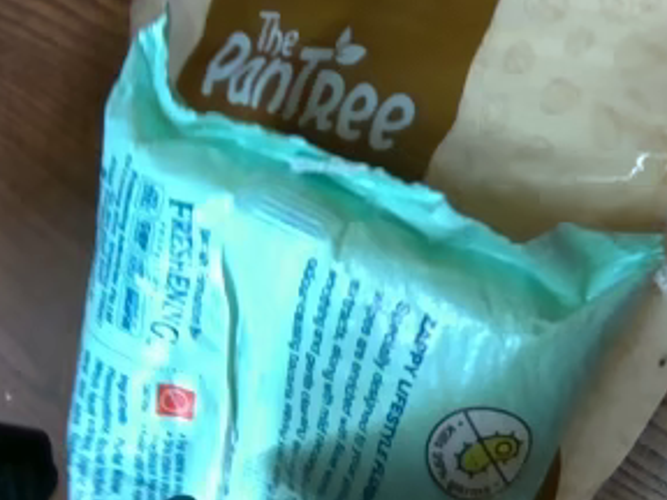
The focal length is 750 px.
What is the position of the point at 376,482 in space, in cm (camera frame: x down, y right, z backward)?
(2.9, 0.6, -9.4)

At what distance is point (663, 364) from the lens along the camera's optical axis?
0.11 m

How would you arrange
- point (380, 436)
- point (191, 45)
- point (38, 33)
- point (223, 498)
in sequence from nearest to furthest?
point (380, 436), point (223, 498), point (191, 45), point (38, 33)

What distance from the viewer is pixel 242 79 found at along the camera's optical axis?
14.3cm

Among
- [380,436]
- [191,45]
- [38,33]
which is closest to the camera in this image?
[380,436]

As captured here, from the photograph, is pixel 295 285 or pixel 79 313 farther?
pixel 79 313

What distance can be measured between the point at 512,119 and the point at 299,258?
0.134ft

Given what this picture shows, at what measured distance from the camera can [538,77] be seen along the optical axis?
110mm

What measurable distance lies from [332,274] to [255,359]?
1.8cm

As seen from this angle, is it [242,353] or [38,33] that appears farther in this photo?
[38,33]

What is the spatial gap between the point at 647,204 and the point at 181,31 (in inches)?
4.04

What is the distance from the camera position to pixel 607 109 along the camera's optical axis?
4.13 inches

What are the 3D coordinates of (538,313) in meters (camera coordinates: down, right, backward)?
(0.007, 0.023, -0.082)

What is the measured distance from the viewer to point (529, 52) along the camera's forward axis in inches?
4.39

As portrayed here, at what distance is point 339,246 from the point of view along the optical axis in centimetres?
9.1

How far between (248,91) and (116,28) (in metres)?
0.10

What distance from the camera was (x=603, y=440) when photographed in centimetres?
11.9

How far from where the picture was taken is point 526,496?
0.294ft

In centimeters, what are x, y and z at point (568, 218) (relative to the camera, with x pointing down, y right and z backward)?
(-0.5, 3.4, -10.5)

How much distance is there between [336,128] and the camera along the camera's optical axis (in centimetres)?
12.5

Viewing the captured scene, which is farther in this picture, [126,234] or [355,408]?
[126,234]
